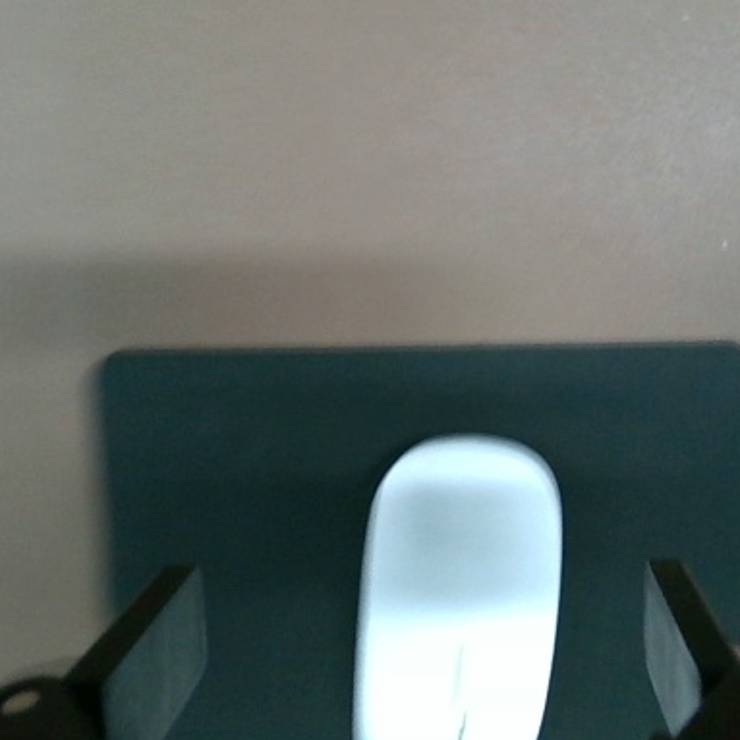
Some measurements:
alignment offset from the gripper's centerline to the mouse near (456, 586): 4 mm right, 38 mm down
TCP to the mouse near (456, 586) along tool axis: 72 mm
